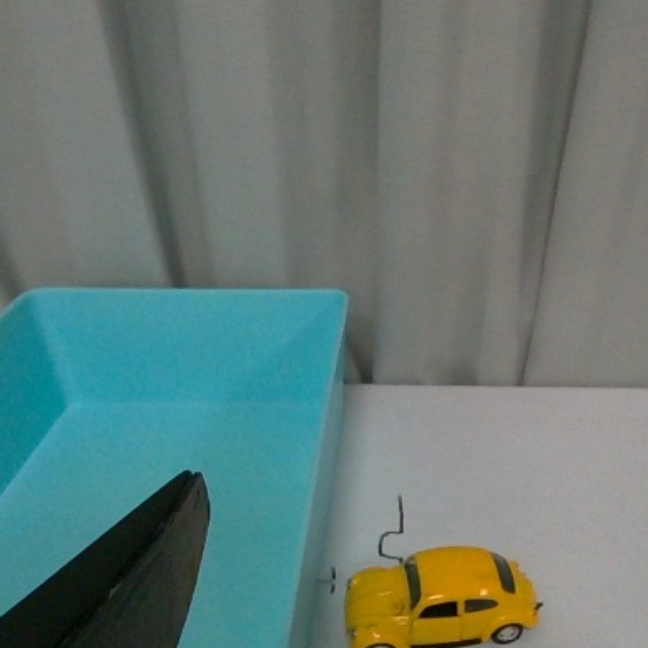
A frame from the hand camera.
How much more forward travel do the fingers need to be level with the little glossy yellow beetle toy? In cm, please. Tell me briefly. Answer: The approach-axis offset between the TCP and the little glossy yellow beetle toy is 15.0cm.
